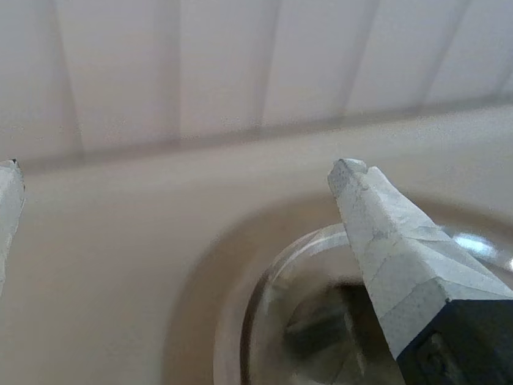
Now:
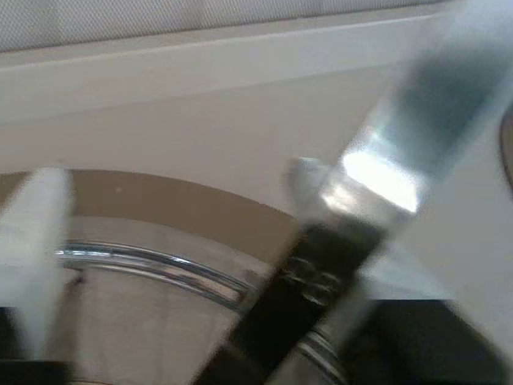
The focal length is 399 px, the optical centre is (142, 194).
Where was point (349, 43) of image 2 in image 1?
out of view
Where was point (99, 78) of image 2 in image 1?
[388, 141]
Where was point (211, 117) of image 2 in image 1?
[460, 165]
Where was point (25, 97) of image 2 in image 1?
[345, 151]
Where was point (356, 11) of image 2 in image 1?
out of view
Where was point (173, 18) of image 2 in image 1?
[425, 104]
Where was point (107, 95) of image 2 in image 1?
[390, 150]
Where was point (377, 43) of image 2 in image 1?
out of view
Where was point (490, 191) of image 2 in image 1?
out of view
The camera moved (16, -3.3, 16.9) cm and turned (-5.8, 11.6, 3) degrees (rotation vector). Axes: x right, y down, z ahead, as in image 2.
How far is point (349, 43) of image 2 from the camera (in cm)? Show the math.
In image 1: out of view, so can't triangulate
Estimated depth ≈ 23.0 cm
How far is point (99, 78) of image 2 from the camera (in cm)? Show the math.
In image 1: (388, 141)
Lens distortion: small
Without the rotation = (388, 141) rotated by (5.8, -11.6, -3) degrees = (287, 96)
Shift in x = 287 - 99 = 188 px
Pixels from centre = 287 - 142 = 145 px
Depth = (focal length · move right - pixels from centre · move ahead) / shift = (399 · 16 - 145 · 16.9) / 188 = (6384 - 2450.5) / 188 = 3933.5 / 188 = 20.9 cm
